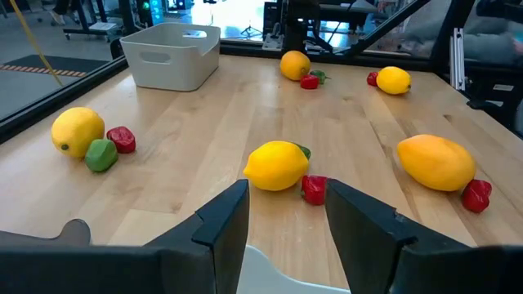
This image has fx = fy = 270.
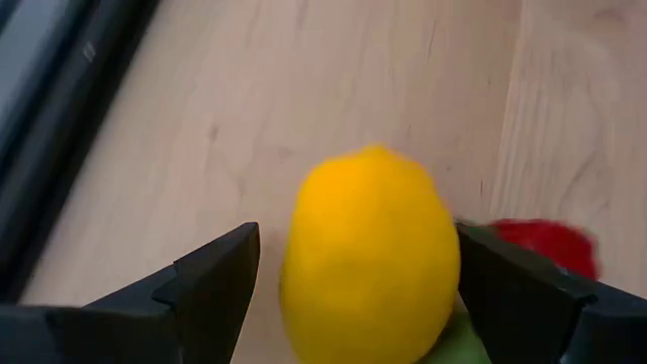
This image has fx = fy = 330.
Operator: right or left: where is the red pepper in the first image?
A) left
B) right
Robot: A)
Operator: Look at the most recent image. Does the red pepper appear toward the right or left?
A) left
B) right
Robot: B)
